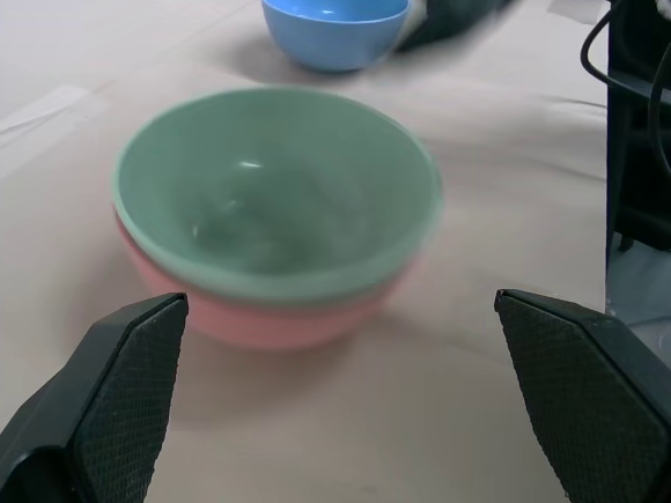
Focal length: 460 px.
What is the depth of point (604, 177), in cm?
32.3
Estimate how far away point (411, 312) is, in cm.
22.7
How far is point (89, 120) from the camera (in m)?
0.348
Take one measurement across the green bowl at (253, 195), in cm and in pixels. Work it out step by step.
Physical span ~ 13.3 cm
Endpoints: (113, 195), (441, 195)
Span in the image = 441 - 113 = 328 px
